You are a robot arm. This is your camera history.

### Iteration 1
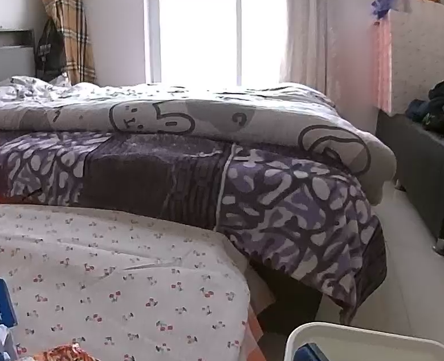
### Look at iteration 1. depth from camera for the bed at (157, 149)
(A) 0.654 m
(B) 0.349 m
A

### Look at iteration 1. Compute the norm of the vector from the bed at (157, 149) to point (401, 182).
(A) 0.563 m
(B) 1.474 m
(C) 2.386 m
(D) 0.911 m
B


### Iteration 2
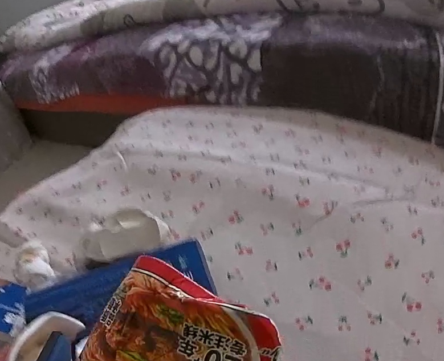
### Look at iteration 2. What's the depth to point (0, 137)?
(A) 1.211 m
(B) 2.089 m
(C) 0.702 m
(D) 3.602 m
A

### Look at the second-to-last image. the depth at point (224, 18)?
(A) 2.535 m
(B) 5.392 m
A


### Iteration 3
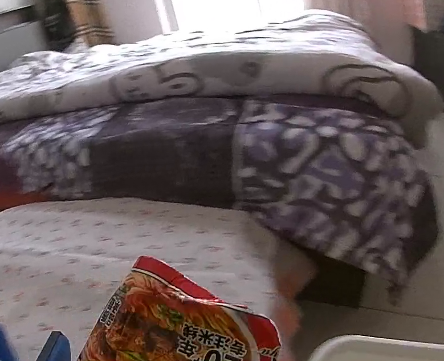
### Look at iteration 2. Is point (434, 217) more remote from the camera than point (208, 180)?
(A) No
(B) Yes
A

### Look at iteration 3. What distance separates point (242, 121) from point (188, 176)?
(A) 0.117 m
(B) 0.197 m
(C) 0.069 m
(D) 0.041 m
A


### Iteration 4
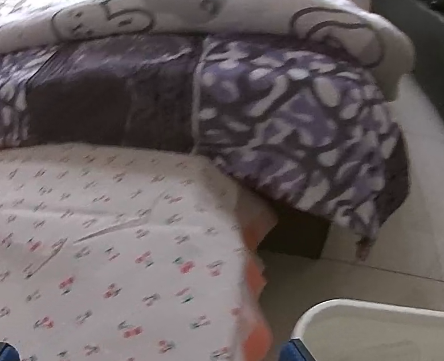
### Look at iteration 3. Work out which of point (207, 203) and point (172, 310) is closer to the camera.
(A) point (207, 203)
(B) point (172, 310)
B

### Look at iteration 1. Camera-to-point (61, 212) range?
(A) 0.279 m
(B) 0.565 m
B


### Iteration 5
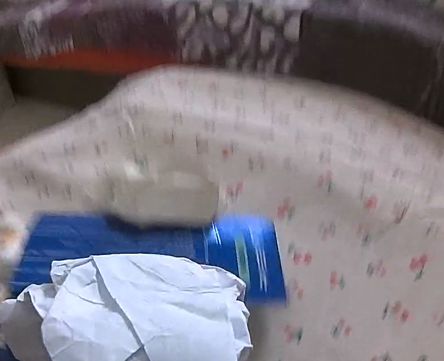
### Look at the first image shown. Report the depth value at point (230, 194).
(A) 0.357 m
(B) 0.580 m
B

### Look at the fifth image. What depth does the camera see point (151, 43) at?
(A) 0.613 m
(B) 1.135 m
A

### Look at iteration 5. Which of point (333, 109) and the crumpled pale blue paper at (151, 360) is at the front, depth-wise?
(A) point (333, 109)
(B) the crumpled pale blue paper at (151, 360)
B

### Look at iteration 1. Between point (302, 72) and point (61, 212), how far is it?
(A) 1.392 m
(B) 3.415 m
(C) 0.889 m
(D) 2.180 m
D

